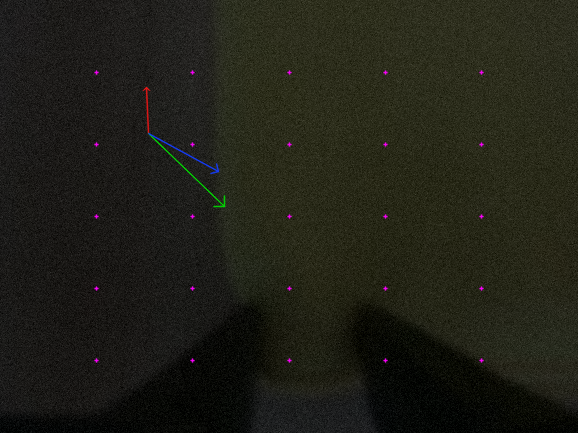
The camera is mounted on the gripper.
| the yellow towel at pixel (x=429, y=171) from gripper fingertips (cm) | 5 |
